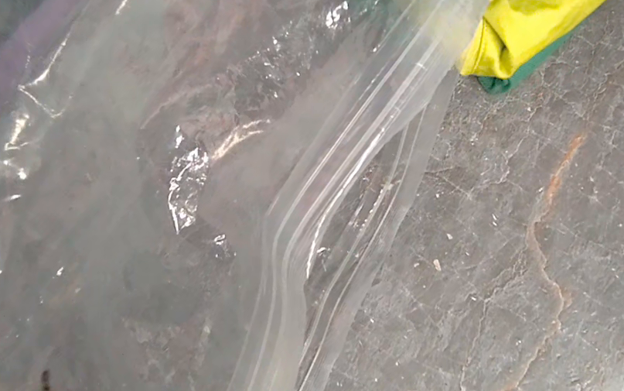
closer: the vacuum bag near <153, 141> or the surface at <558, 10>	The surface at <558, 10>.
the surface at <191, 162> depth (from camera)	35 centimeters.
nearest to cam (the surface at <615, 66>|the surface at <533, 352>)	The surface at <533, 352>.
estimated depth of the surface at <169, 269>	33 centimeters.
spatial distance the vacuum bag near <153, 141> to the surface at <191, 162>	3 centimeters.
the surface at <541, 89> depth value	36 centimeters.
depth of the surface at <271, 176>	35 centimeters.
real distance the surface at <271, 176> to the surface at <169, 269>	9 centimeters.
